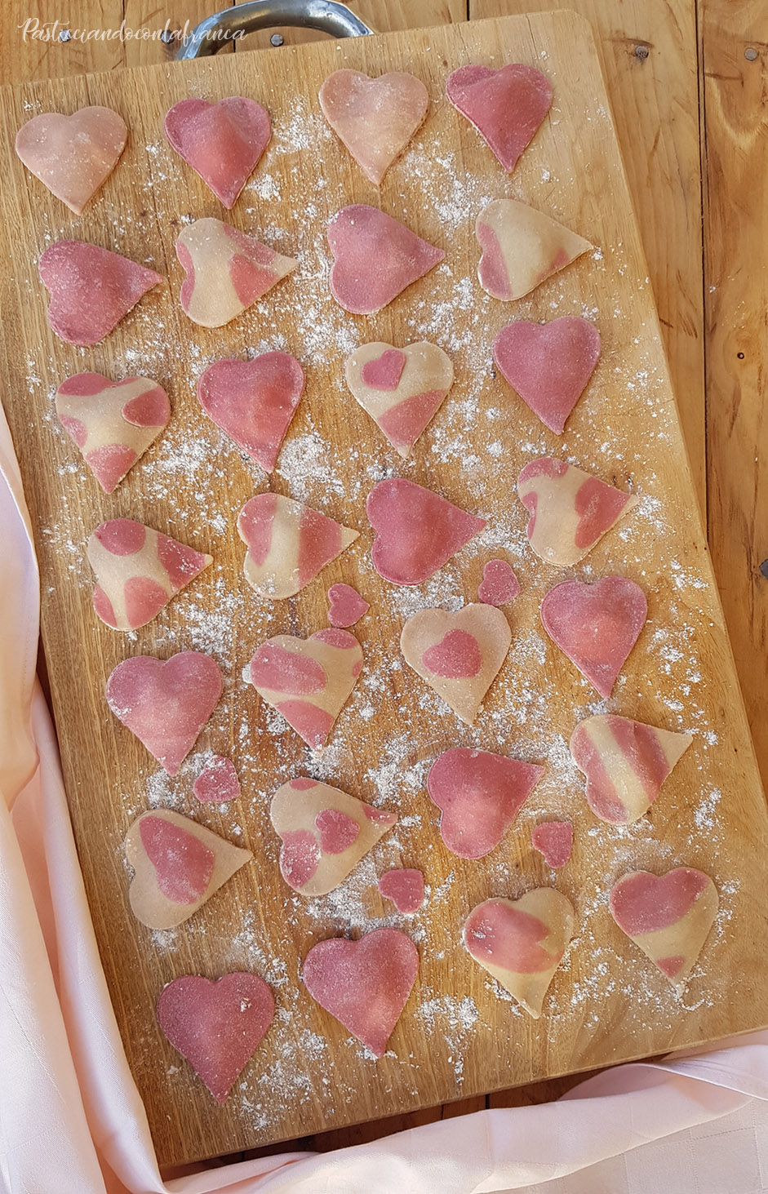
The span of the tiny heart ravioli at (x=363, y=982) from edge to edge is 5.5 centimeters.
